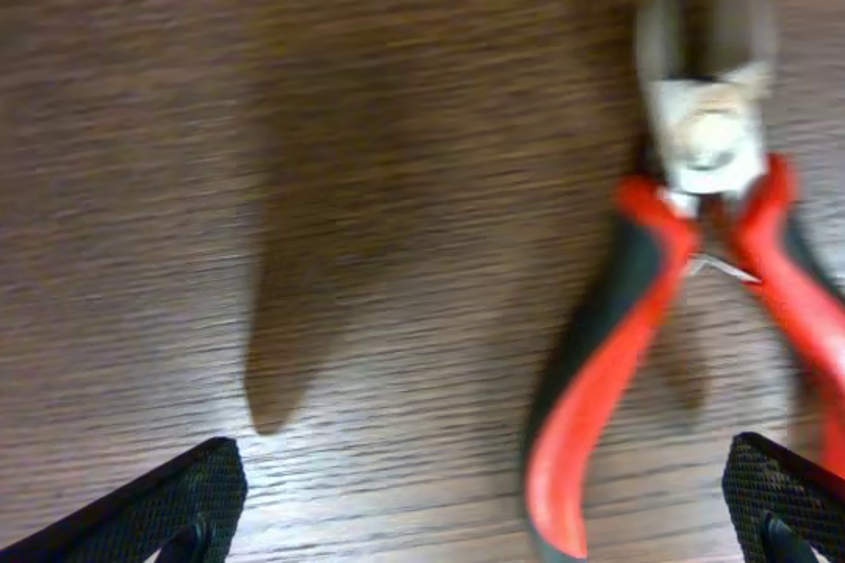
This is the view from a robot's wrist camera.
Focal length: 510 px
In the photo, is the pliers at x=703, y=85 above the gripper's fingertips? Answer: Yes.
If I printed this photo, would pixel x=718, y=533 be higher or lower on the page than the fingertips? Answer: In the photo, pixel x=718, y=533 appears lower than the fingertips.
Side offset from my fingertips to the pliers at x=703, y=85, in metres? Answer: 0.030 m right to line up with the pliers at x=703, y=85.
